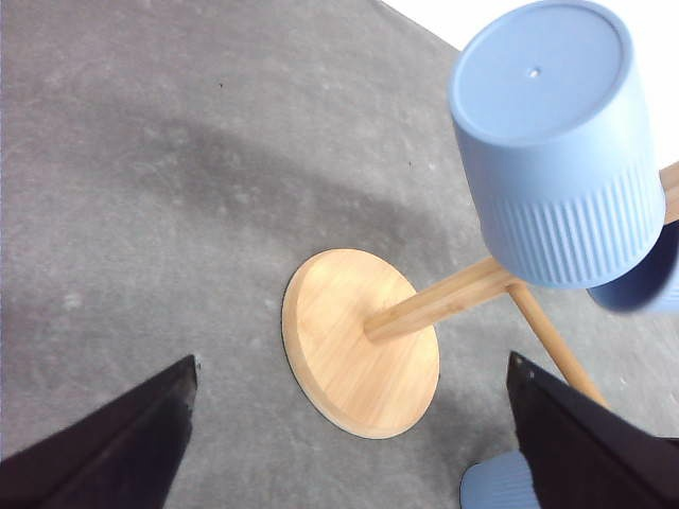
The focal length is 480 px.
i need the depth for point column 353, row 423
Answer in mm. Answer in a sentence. The camera is separated from point column 353, row 423 by 344 millimeters.
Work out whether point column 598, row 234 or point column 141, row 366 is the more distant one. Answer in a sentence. Measured from the camera, the farther of point column 598, row 234 and point column 141, row 366 is point column 141, row 366.
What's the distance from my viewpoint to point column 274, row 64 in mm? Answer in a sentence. Seen from the camera, point column 274, row 64 lies at a depth of 485 millimeters.
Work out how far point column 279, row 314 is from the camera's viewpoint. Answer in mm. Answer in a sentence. Point column 279, row 314 has a depth from the camera of 356 millimeters.
